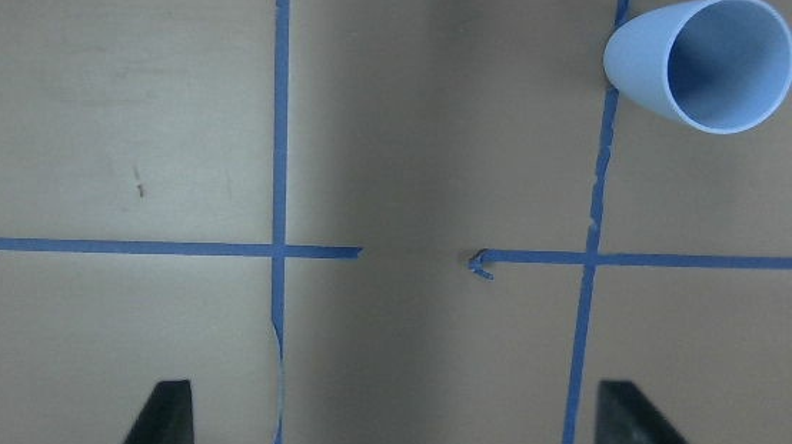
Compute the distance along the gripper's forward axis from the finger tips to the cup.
For the fingertips to be even with the cup, the arm must advance 0.301 meters.
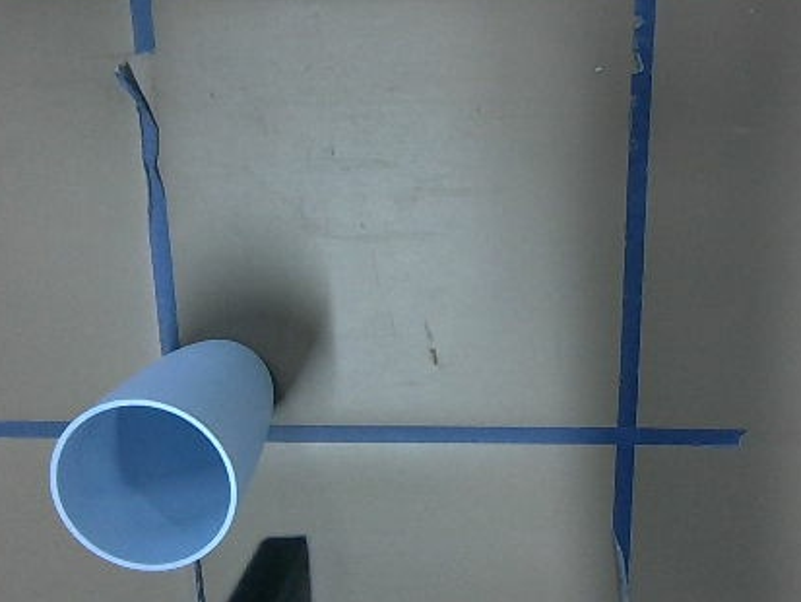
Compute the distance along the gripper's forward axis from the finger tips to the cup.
For the fingertips to be even with the cup, the arm must advance 0.265 meters.
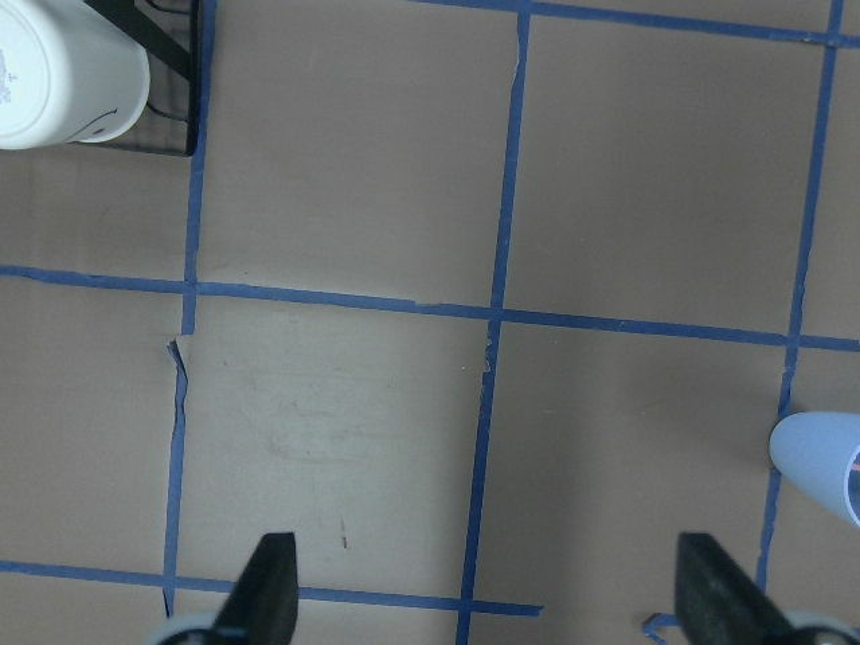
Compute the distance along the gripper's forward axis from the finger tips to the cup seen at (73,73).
For the fingertips to be even with the cup seen at (73,73), the arm must advance 0.189 meters.
